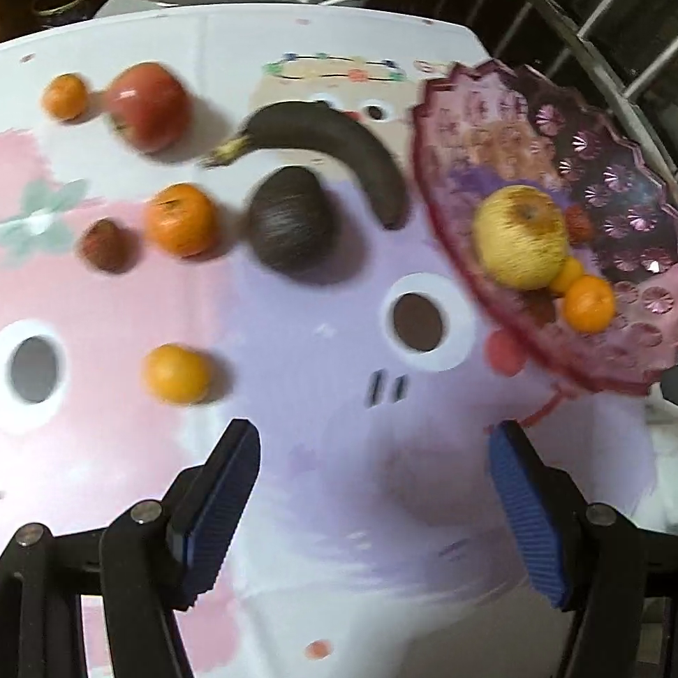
Operator: distance from camera to the banana @ (330, 146), in mm?
Robot: 291 mm.
Operator: distance from camera to the red apple @ (149, 106), in mm?
Robot: 221 mm.
Operator: distance from camera to the dark round fruit @ (292, 227), in mm?
Robot: 222 mm.
Operator: distance from camera to the cloth-covered worktop @ (344, 544), in mm?
Robot: 218 mm.
Operator: distance from camera to the bowl @ (637, 181), in mm?
Robot: 329 mm.
Operator: distance from camera to the small brown fruit @ (108, 246), in mm?
Robot: 216 mm.
Operator: Jaw opening for the dark round fruit @ (292, 227), in mm?
Robot: 51 mm.
